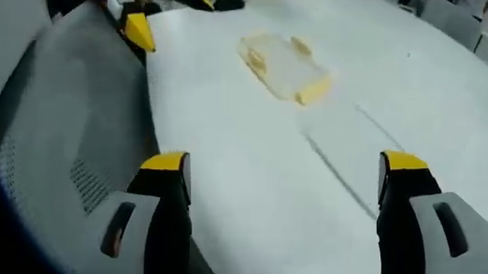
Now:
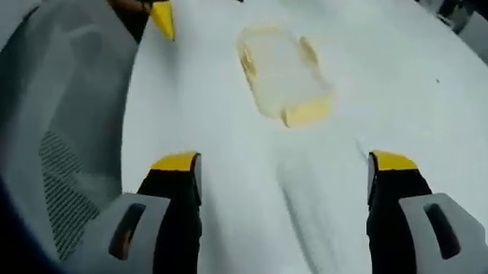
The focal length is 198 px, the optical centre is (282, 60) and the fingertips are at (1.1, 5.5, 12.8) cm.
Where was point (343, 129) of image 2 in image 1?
[345, 100]
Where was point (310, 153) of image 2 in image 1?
[326, 120]
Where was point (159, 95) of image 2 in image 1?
[181, 97]
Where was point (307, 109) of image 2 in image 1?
[313, 89]
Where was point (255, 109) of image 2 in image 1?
[271, 96]
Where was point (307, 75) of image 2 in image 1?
[304, 65]
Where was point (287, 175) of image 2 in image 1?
[314, 139]
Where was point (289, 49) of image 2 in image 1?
[284, 47]
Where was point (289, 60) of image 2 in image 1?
[287, 56]
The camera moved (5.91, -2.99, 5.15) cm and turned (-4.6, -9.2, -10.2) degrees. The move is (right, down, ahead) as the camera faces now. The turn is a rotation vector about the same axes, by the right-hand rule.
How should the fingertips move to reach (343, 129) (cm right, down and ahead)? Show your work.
Match in image 1: (345, 100)
Lens distortion: small
With the camera's turn undone = (345, 100) rotated by (4.6, 9.2, 10.2) degrees = (373, 100)
Disparity in x = 373 - 343 = 30 px
Pixels from centre = 373 - 282 = 91 px
Depth = (focal length * move right - pixels from centre * move ahead) / disparity = (198 * 5.91 - 91 * 5.15) / 30 = (1170.18 - 468.65) / 30 = 701.53 / 30 = 23.4 cm
Right of the camera ≈ 7.8 cm
Down from the camera ≈ 8.8 cm
From the fingertips = (right, down, depth) - fingertips = (7.8, 8.8, 23.4) - (1.1, 5.5, 12.8) = (6.7, 3.3, 10.6) cm
If I closed now, would that point be between the fingertips? no
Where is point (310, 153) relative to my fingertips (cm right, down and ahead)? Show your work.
Match in image 1: (326, 120)
Lens distortion: small
With the camera's turn undone = (326, 120) rotated by (4.6, 9.2, 10.2) degrees = (349, 115)
Disparity in x = 349 - 310 = 39 px
Pixels from centre = 349 - 282 = 67 px
Depth = (focal length * move right - pixels from centre * move ahead) / disparity = (198 * 5.91 - 67 * 5.15) / 39 = (1170.18 - 345.05) / 39 = 825.13 / 39 = 21.2 cm
Right of the camera ≈ 3.3 cm
Down from the camera ≈ 10.9 cm
From the fingertips = (right, down, depth) - fingertips = (3.3, 10.9, 21.2) - (1.1, 5.5, 12.8) = (2.2, 5.4, 8.4) cm
If I closed now, would that point be between the fingertips? no
